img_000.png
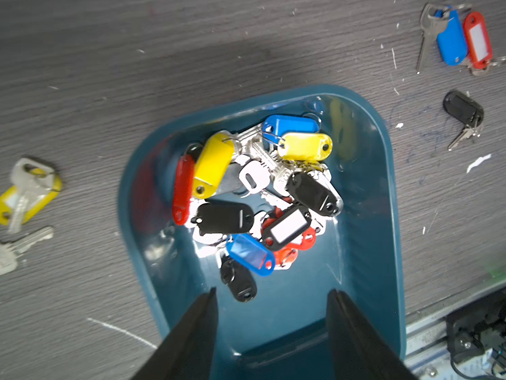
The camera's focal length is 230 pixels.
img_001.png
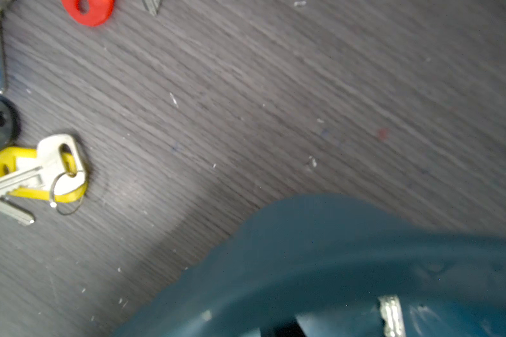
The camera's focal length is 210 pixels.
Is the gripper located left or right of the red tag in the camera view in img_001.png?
Right
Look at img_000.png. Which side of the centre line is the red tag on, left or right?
Right
